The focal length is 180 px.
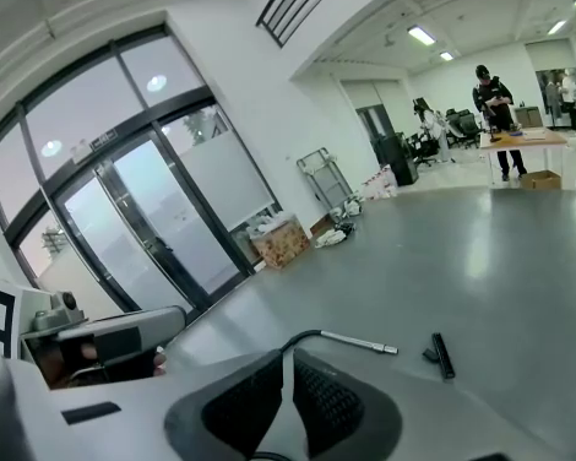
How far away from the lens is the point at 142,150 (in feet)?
6.56

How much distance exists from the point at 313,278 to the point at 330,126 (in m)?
2.64

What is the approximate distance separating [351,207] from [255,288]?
180.0 centimetres

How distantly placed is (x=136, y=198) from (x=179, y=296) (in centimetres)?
137.8

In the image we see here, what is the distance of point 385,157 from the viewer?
12.067ft

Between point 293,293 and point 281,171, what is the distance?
1.71m

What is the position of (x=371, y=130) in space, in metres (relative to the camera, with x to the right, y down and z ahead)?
(1.934, -2.391, 4.033)

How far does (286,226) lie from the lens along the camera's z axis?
2.40 meters

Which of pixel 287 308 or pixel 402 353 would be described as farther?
pixel 287 308

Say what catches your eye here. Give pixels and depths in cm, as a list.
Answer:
- wand [359, 343]: 89.1 cm
- nozzle [440, 357]: 56.6 cm

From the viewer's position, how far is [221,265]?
248.7 cm

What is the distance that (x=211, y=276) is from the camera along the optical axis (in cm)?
241.5

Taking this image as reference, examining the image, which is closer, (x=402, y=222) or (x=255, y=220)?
(x=402, y=222)

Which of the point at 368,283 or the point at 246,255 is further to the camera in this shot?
the point at 246,255

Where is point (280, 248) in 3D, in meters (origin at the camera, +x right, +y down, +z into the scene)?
(-0.102, 0.223, 2.355)

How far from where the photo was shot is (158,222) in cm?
210.9

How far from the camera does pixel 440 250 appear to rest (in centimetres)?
121.4

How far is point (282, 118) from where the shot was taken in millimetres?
2621
